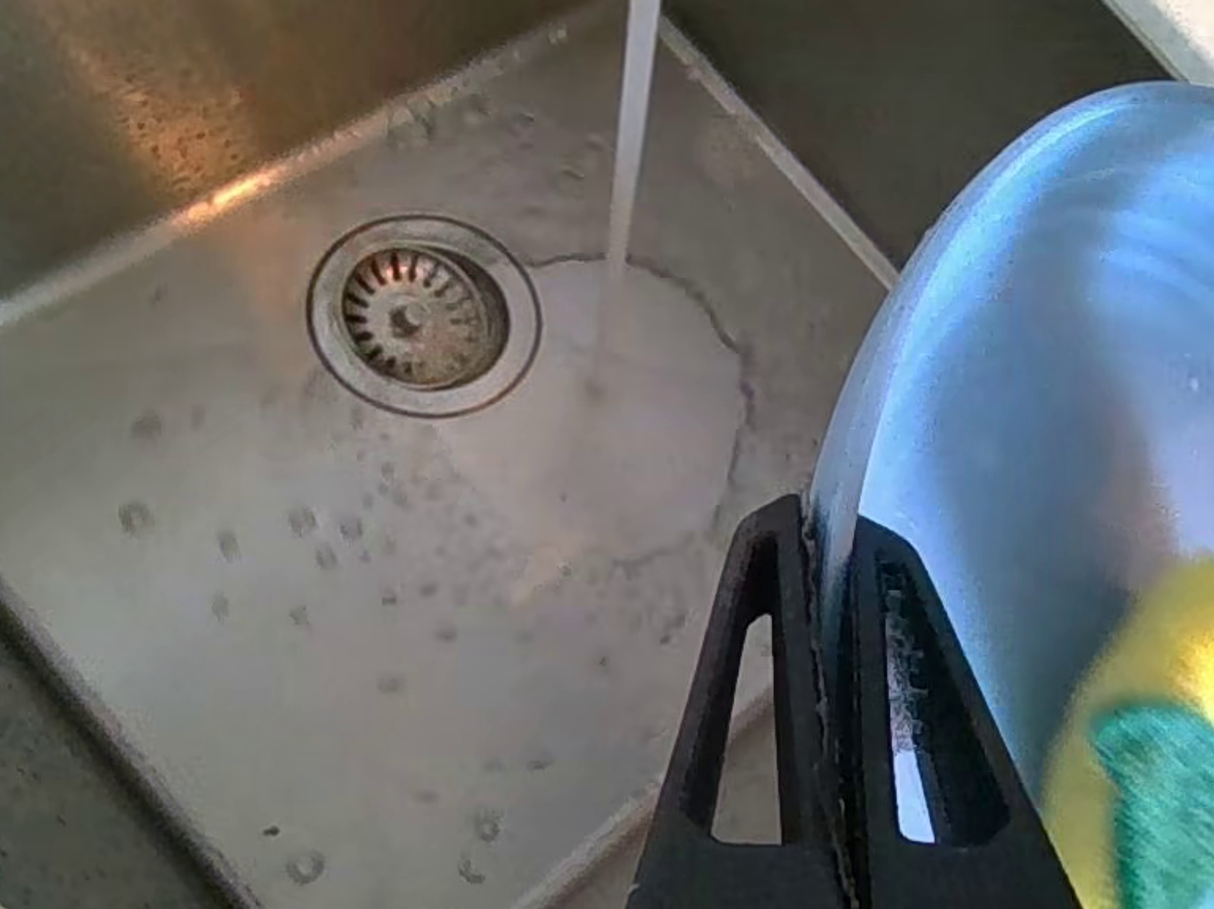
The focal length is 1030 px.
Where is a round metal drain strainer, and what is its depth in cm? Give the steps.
Position in the image: (427, 321)
Edge pixels: (310, 316), (537, 316)
Apparent size = 537 - 310 = 227 px
True size ~ 11.3 cm
Depth = focal length * true size / apparent size = 1030 * 11.3 / 227 = 51.3 cm
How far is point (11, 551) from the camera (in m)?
0.432
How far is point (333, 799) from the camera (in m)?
0.444
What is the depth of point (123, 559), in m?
0.446
